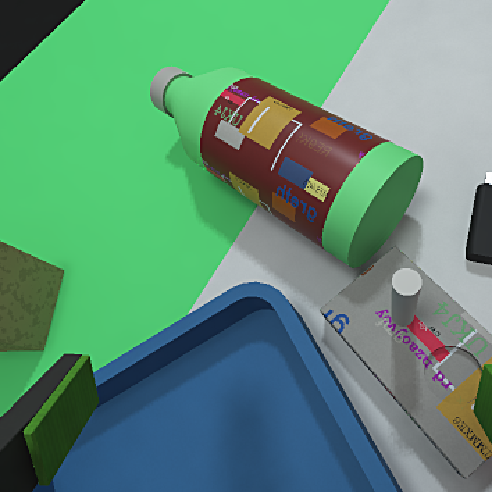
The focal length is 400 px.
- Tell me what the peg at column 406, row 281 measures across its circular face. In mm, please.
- 10 millimetres
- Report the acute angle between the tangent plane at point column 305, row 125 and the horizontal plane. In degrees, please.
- 11°
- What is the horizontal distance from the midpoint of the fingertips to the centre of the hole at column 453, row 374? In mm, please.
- 56 millimetres
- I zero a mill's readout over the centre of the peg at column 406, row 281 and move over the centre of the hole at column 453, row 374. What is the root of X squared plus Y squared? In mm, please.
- 32 millimetres
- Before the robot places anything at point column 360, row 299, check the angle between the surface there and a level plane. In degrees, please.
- 0°
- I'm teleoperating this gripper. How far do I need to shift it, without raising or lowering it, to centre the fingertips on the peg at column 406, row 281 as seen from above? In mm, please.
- 51 millimetres
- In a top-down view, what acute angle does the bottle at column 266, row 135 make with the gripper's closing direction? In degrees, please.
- 39°
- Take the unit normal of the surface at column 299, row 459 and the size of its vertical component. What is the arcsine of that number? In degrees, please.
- 90°
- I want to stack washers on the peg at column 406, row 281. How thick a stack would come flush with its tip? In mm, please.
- 51 millimetres
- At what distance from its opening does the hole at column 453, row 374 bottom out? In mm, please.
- 3 millimetres
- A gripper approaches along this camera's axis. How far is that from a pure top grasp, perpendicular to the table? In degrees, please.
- 30°
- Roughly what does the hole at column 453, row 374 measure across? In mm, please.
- 24 millimetres
